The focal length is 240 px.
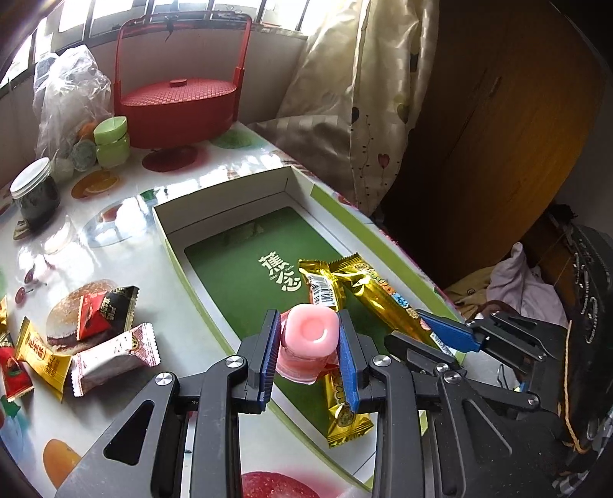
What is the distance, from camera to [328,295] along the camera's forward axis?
15.9 centimetres

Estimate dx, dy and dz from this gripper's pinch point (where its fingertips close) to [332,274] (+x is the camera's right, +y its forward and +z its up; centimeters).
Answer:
(2.1, 4.3, 2.2)

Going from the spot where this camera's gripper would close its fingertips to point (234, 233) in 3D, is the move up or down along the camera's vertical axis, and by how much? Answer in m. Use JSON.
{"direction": "up", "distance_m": 0.056}

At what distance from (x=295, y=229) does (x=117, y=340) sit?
0.594 feet

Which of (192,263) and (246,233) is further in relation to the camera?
(246,233)

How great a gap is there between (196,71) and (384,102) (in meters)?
0.457

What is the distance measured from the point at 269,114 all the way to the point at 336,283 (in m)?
0.617

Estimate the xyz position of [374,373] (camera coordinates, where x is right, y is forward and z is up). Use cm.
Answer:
(2.5, 7.4, -4.1)

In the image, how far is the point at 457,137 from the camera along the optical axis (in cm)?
59.2

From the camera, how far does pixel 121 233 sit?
17.4 centimetres

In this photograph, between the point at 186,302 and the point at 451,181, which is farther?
the point at 451,181

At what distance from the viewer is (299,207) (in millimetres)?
247

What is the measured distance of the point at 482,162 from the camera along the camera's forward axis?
22.53 inches

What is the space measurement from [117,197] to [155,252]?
111 millimetres

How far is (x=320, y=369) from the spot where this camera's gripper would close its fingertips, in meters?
0.030

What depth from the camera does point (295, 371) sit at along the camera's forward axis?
0.119m

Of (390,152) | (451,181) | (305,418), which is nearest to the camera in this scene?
(305,418)

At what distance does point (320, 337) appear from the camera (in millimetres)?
103

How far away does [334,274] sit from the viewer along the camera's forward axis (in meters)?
0.174

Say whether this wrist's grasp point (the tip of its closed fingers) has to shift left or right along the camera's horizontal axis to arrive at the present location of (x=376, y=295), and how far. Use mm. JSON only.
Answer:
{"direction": "right", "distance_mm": 48}

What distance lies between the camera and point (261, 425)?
0.387ft

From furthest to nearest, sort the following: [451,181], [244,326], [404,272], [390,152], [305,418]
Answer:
[451,181]
[390,152]
[404,272]
[244,326]
[305,418]

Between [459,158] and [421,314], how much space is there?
756 millimetres

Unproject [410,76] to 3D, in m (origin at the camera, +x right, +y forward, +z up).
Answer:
(0.263, 0.410, 0.450)

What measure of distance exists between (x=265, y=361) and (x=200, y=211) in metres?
0.158

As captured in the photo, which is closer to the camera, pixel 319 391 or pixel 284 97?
pixel 319 391

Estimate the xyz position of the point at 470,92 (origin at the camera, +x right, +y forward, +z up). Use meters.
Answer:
(0.537, 0.473, 0.535)
